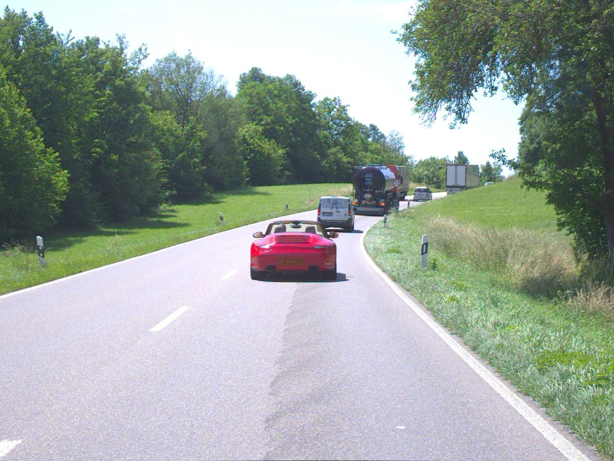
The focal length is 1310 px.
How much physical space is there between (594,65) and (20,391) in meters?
17.7

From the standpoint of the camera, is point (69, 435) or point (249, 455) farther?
point (69, 435)

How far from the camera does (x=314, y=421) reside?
9.52 meters

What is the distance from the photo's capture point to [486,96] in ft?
103

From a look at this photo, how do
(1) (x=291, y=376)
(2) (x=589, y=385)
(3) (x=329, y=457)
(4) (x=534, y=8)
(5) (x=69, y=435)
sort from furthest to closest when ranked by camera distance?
1. (4) (x=534, y=8)
2. (1) (x=291, y=376)
3. (2) (x=589, y=385)
4. (5) (x=69, y=435)
5. (3) (x=329, y=457)

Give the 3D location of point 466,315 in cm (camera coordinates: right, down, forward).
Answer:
(203, 108, 1671)

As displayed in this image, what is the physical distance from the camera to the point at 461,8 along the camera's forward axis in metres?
29.2

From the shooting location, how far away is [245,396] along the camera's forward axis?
10706 millimetres

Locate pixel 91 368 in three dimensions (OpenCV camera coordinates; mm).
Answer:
(-2066, 1318, 12623)

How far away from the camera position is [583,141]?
94.3ft

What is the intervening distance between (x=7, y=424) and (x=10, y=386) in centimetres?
210

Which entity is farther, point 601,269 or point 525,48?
point 601,269

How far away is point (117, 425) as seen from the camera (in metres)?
9.38

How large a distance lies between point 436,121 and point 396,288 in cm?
704

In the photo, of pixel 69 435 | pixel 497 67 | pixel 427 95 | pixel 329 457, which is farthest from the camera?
pixel 427 95

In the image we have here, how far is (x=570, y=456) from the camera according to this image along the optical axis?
815cm

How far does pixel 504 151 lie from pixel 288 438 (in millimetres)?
21265

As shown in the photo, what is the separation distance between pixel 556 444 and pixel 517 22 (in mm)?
17881

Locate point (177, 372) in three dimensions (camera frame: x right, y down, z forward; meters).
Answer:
(-1.21, 1.32, 12.34)

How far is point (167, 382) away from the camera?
1167 cm

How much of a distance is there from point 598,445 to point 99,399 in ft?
13.7

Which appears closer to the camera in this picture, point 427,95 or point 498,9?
point 498,9

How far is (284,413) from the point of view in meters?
9.86
